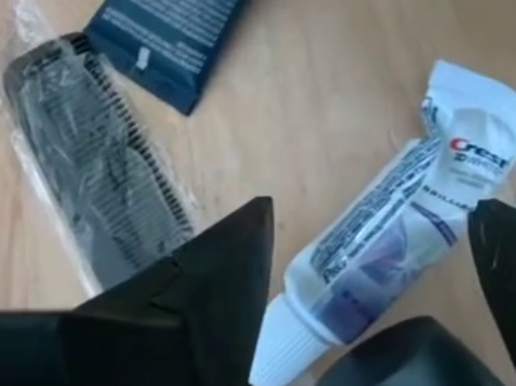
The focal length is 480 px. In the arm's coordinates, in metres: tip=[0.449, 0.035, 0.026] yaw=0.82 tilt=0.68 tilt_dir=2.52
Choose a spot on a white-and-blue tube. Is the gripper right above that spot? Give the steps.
White-and-blue tube: pixel (398, 217)
Spot straight below the gripper: (372, 222)
Gap right in the picture ≈ 0.006 m
Gap up in the picture ≈ 0.000 m
Picture right, in the arm's axes = (cos(yaw), sin(yaw)) = (cos(0.82), sin(0.82)) = (0.682, 0.731)
Picture up, in the arm's axes = (-sin(yaw), cos(yaw)) = (-0.731, 0.682)
Move = gap right × picture right + gap up × picture up = 0.006 × (0.682, 0.731) + 0.000 × (-0.731, 0.682) = (0.004, 0.004) m
Goal = tip + move = (0.449, 0.035) + (0.004, 0.004) = (0.453, 0.039) m
Distance to move = √(0.004² + 0.004²) = 0.006 m
Lined up (within 0.02 m)? 0.006 < 0.02, so yes
